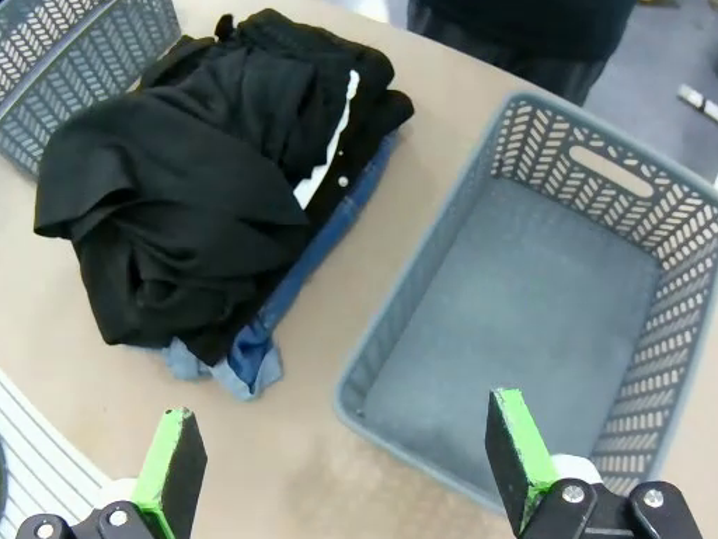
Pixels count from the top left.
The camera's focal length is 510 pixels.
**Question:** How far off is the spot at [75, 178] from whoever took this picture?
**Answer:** approximately 14.1 inches

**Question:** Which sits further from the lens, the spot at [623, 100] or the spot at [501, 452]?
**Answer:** the spot at [623, 100]

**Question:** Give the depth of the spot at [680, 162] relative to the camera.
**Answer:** approximately 59.0 inches

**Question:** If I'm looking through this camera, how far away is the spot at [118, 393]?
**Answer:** approximately 17.4 inches

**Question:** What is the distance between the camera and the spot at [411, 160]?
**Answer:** approximately 20.2 inches

